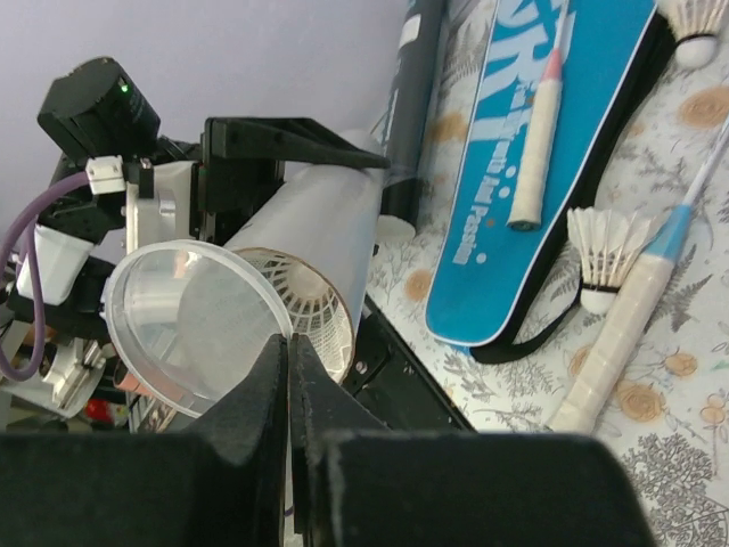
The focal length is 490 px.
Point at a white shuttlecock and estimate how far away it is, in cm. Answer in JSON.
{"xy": [612, 234], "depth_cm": 38.0}
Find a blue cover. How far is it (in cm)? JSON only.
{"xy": [484, 268], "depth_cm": 50.1}
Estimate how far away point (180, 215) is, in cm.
31.5
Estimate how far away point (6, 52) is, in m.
0.631
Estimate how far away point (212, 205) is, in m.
0.324
